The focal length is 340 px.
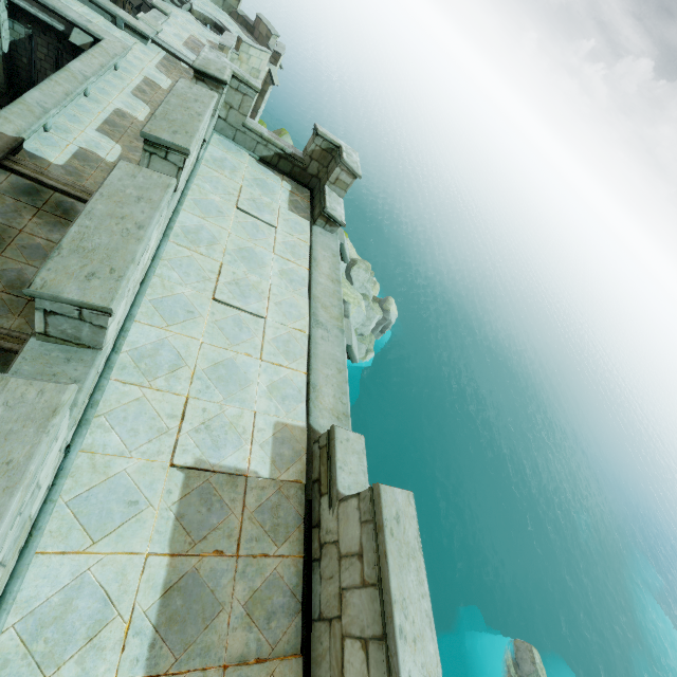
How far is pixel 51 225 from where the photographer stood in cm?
940

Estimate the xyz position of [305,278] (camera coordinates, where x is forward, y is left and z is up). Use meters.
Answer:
(7.05, 0.69, 1.24)

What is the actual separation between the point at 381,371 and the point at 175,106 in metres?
46.1

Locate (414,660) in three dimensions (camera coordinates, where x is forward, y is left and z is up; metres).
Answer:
(2.88, -0.64, -2.74)

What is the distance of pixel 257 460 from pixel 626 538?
8537 cm

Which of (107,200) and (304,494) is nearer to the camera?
(107,200)

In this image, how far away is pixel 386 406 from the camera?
4975cm

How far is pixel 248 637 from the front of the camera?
135 inches

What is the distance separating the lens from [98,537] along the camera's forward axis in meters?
3.17

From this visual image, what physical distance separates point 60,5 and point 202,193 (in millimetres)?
16496

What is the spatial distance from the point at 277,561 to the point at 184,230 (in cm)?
520

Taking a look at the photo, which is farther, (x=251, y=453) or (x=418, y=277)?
(x=418, y=277)

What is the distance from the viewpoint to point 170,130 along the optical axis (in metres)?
4.86

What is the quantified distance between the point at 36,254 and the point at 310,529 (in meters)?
9.85

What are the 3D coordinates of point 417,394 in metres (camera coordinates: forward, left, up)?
(51.75, -12.05, -8.49)

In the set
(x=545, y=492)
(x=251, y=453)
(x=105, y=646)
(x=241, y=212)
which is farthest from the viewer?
(x=545, y=492)

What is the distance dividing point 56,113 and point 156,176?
1179cm

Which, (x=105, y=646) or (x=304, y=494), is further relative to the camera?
(x=304, y=494)

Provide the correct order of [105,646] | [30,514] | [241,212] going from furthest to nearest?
[241,212], [105,646], [30,514]

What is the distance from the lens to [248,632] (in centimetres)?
346

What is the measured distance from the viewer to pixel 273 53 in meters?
24.1

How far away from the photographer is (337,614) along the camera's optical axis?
3.46 meters

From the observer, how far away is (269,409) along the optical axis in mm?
4945
